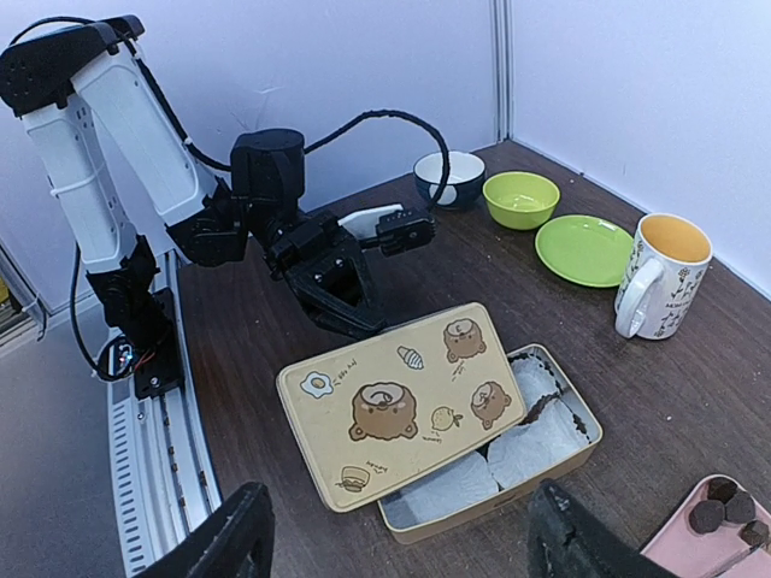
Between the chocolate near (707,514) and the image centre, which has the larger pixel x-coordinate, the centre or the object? the object
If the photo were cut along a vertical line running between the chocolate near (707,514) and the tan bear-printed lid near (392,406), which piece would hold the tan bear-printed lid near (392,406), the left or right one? left
